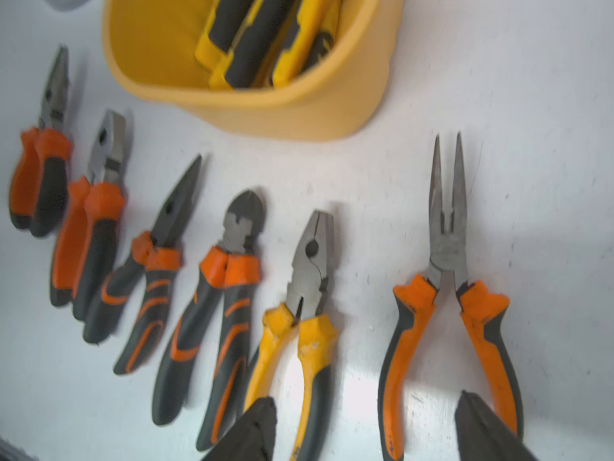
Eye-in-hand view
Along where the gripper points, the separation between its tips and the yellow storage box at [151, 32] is 147 millimeters.
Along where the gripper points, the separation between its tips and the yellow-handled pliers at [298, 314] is 68 millimeters.
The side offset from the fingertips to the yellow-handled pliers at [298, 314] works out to 32 millimeters left.
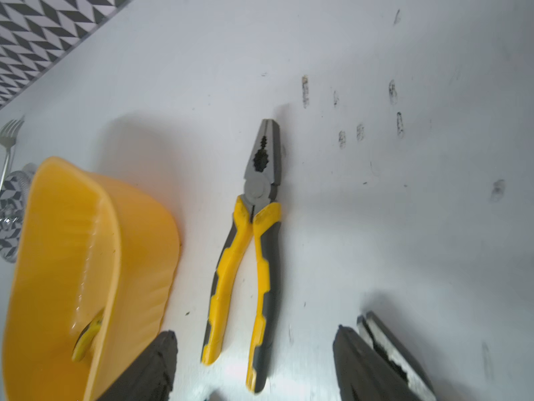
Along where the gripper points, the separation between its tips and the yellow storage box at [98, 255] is 156 millimeters.
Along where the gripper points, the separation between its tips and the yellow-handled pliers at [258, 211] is 77 millimeters.
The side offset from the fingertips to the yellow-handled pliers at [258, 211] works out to 12 millimeters right.
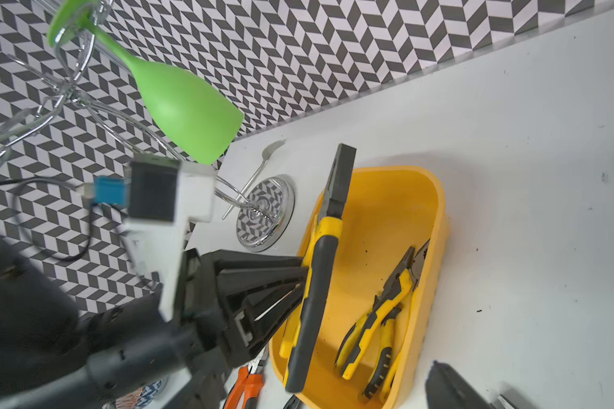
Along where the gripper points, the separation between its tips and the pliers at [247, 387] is 164 millimeters.
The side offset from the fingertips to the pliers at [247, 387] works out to 74 millimeters left.
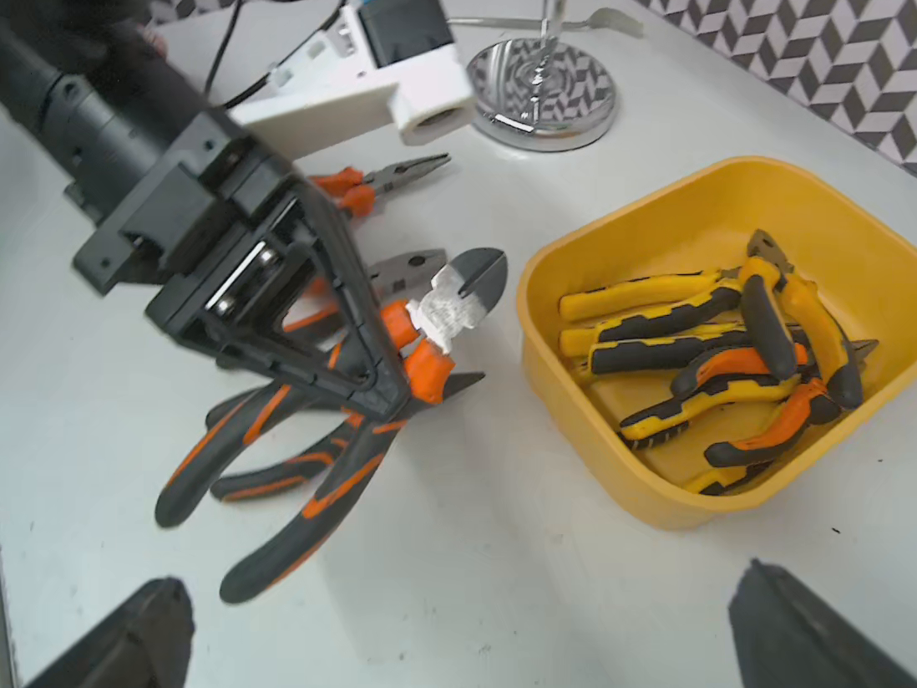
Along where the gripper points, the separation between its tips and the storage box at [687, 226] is 324 millimeters.
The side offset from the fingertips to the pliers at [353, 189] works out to 49 millimeters left.
